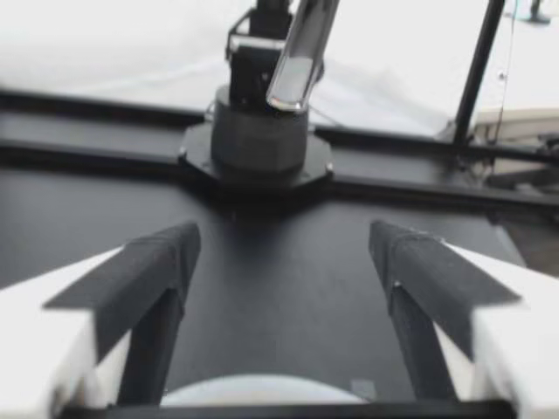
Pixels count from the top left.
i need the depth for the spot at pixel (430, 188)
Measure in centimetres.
71.1 centimetres
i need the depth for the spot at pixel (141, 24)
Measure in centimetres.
96.3 centimetres
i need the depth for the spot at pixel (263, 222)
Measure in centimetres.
61.9 centimetres
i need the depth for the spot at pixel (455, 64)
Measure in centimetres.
100.4 centimetres
